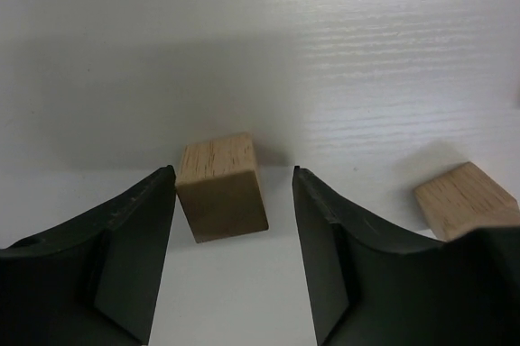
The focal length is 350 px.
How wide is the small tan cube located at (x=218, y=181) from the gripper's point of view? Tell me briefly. The small tan cube located at (x=218, y=181): about 30 mm.
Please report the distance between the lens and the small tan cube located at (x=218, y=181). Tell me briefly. Depth: 128 mm.
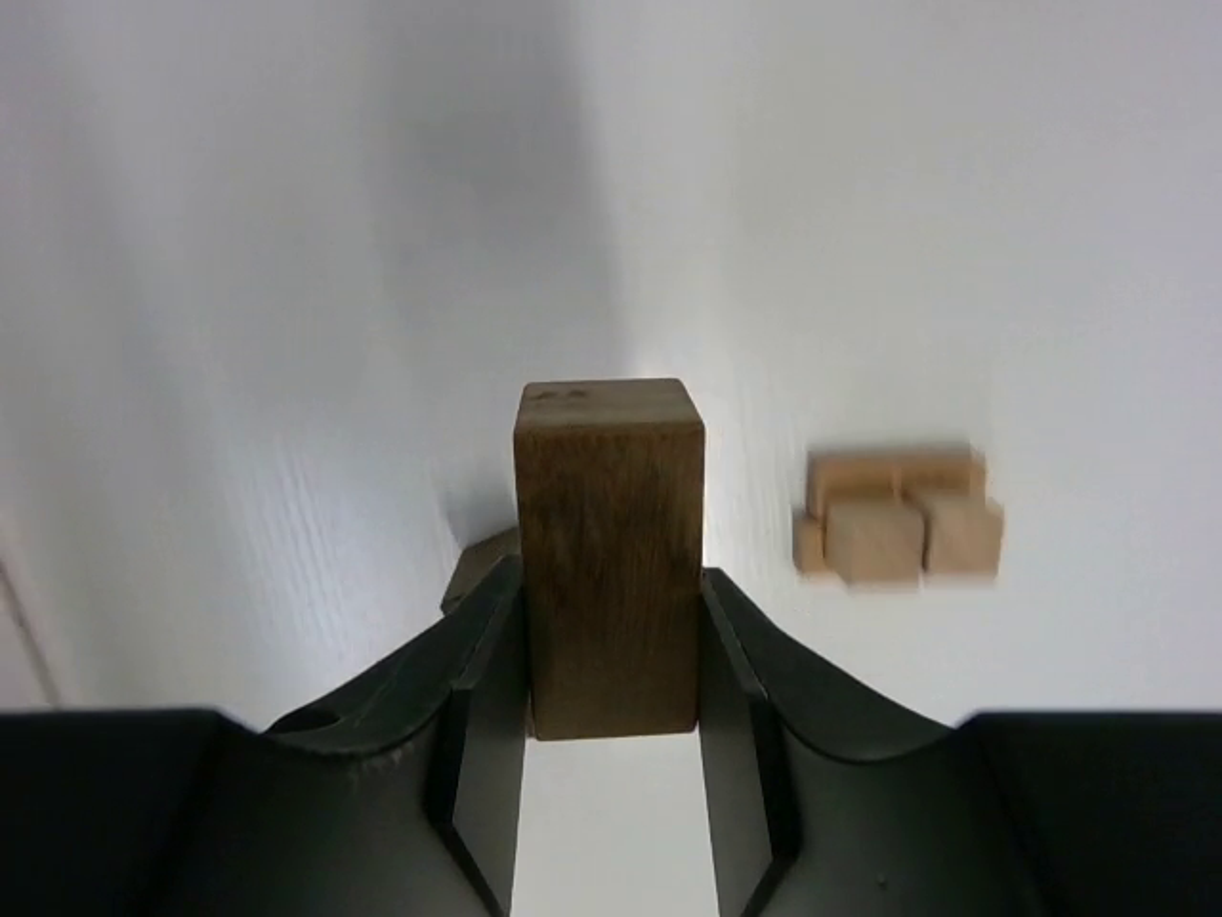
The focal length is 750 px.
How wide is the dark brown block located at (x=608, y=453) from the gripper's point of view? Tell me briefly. The dark brown block located at (x=608, y=453): about 30 mm.
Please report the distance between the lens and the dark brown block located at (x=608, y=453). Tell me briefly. Depth: 119 mm.
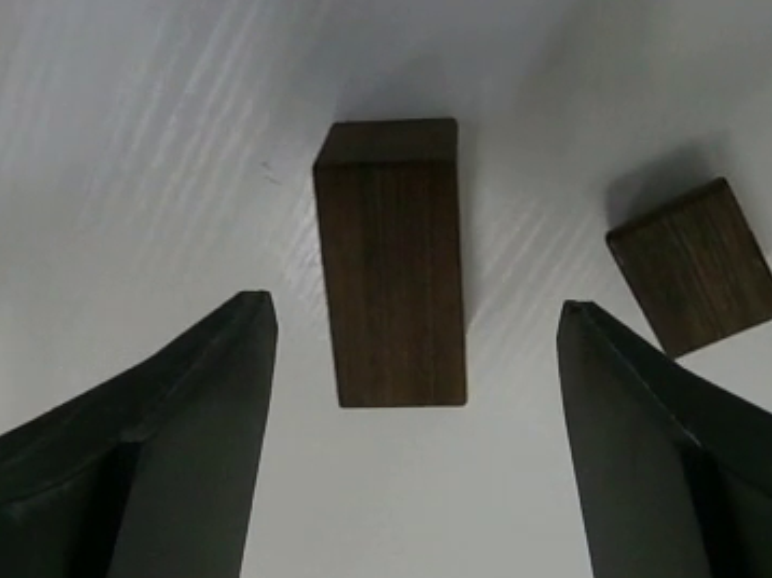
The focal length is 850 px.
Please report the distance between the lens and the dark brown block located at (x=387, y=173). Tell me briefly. Depth: 170 mm.
